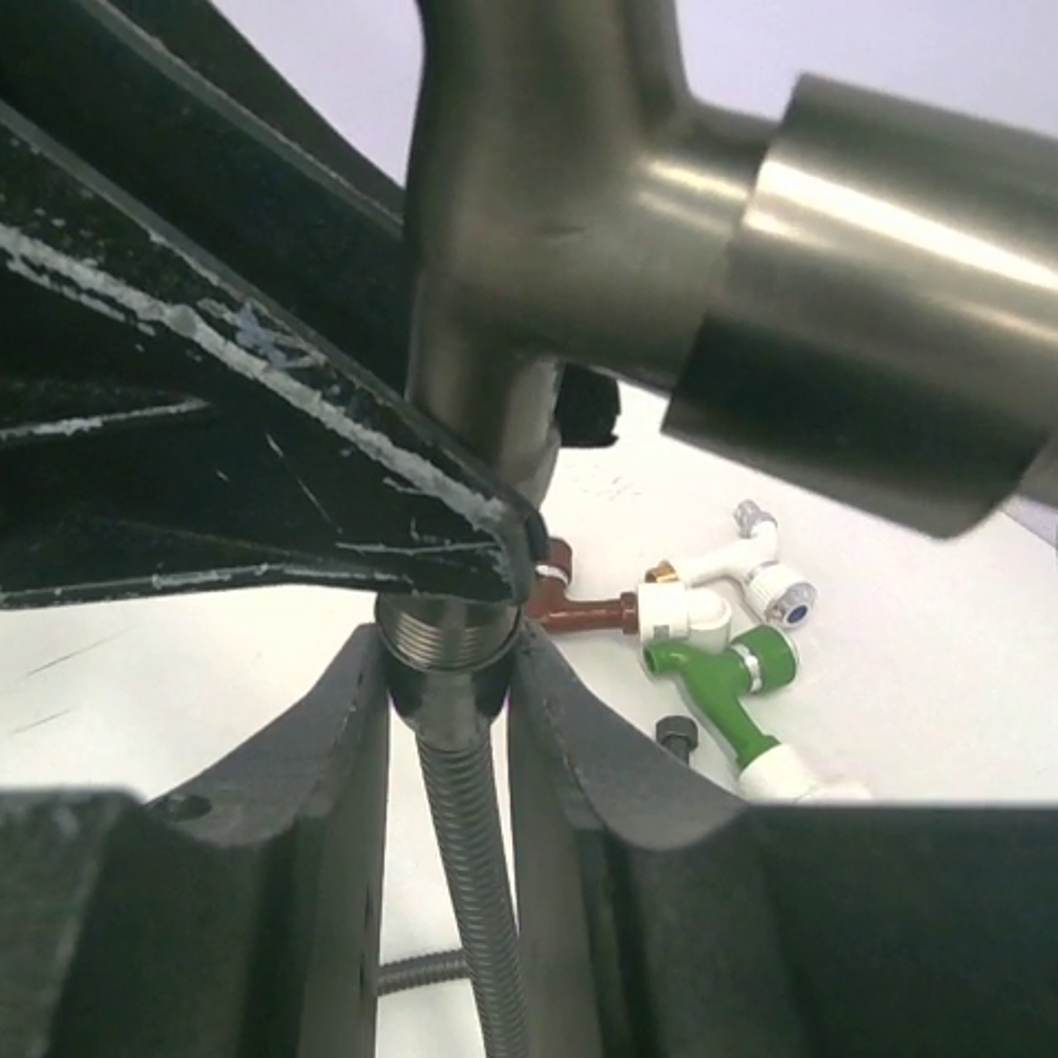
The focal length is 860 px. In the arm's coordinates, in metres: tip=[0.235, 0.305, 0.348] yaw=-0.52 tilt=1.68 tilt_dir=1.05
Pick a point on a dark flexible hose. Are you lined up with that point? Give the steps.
Dark flexible hose: pixel (445, 966)
Where the gripper would land if lowered vertically: below the image
Gap right in the image ≈ -0.008 m
Gap up in the image ≈ 0.060 m
Image right, in the arm's axes = (cos(yaw), sin(yaw)) = (cos(-0.52), sin(-0.52)) = (0.868, -0.497)
Image up, in the arm's axes = (-sin(yaw), cos(yaw)) = (0.497, 0.868)
Move = gap right × image right + gap up × image up = -0.008 × (0.868, -0.497) + 0.060 × (0.497, 0.868) = (0.023, 0.056) m
New position = tip + move = (0.235, 0.305) + (0.023, 0.056) = (0.258, 0.361) m
Distance to move = √(0.023² + 0.056²) = 0.061 m
Lined up (within 0.02 m)? 0.061 ≥ 0.02, so no
